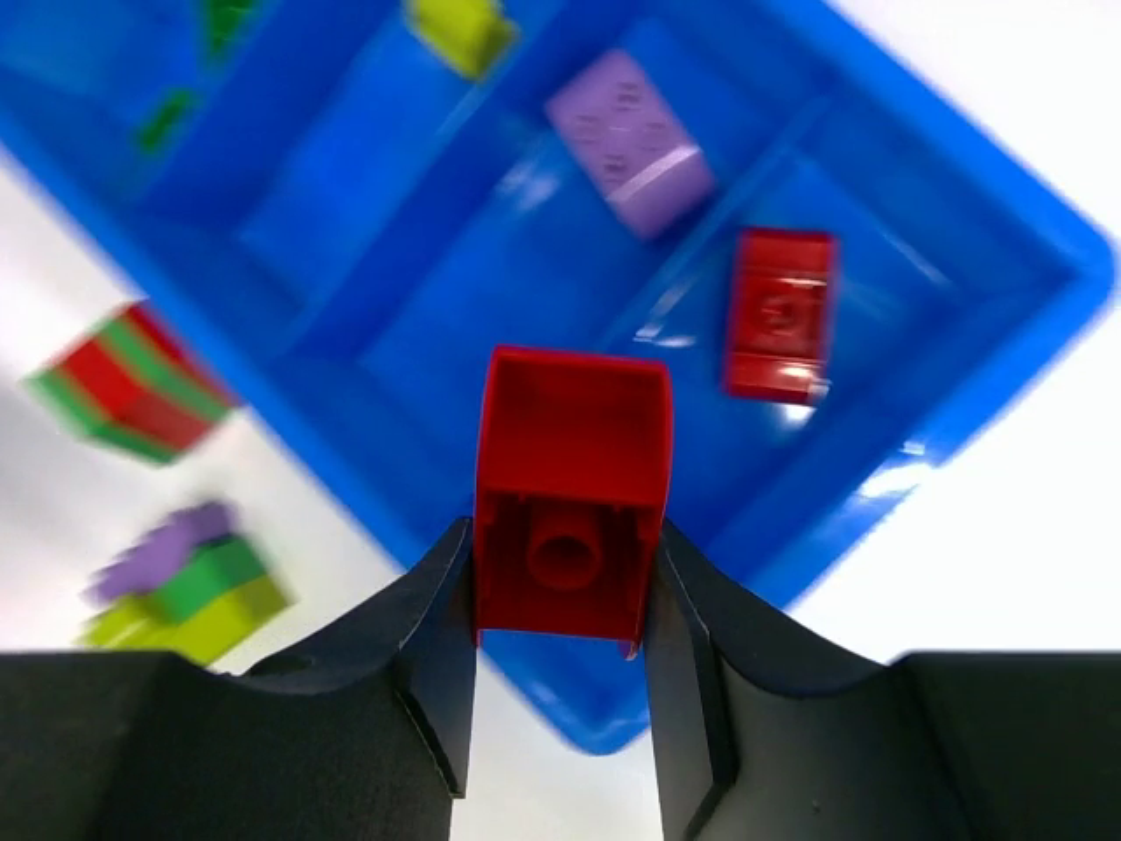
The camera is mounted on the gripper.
1. width of the purple brick at 631,141? A rough figure will do. Say it as you would aloud.
Three centimetres
2. length the purple brick at 631,141 please
A rough figure will do. Say it as you would aloud.
Six centimetres
3. How far is the blue tray at 929,193 from the purple brick at 631,141? A rough figure will do. Say it as you would aloud.
Nine centimetres
